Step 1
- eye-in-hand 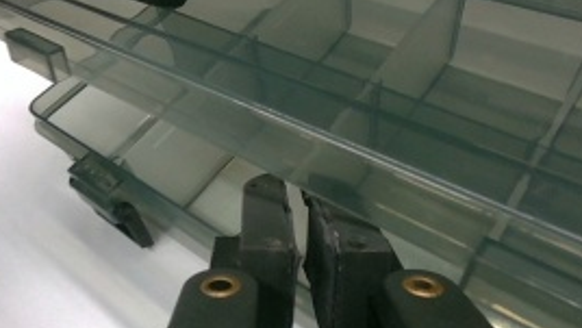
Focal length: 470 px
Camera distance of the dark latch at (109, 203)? I'd estimate 14.4 cm.
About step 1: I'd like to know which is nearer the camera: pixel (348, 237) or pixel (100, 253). Pixel (348, 237).
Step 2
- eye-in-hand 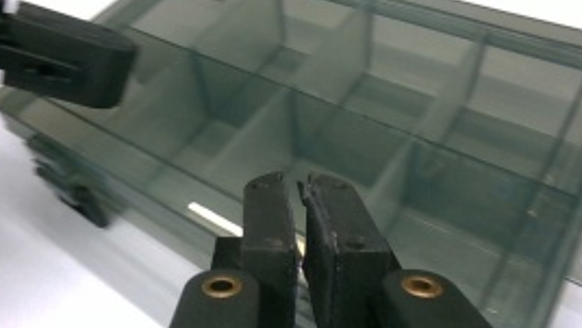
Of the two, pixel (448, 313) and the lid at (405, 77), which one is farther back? It's the lid at (405, 77).
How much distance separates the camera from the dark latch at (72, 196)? Roughly 16.9 cm from the viewpoint.
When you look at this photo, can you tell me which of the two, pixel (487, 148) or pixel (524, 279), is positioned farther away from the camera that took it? It's pixel (487, 148).
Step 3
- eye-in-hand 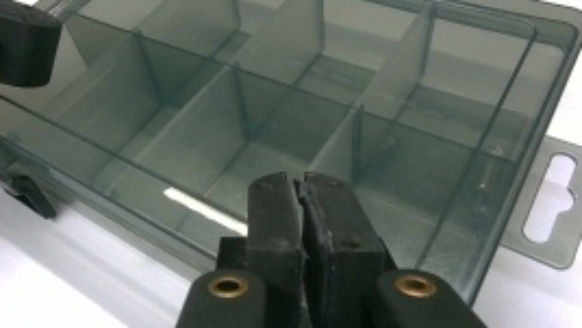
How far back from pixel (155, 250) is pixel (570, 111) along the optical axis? Estimated 3.4 cm.
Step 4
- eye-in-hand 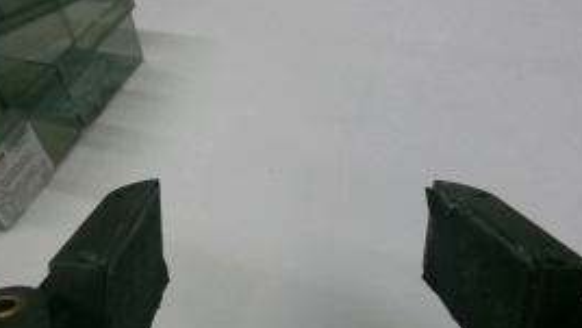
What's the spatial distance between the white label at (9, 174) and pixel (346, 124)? Best guess: 14.9 cm.
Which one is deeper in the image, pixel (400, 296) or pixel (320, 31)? Pixel (320, 31).
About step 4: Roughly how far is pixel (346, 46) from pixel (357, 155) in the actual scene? approx 7.9 cm
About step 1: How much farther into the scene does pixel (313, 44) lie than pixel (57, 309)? It's 4.9 cm deeper.
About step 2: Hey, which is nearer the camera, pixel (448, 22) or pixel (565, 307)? Pixel (565, 307).
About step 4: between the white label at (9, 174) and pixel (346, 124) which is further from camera Farther: pixel (346, 124)
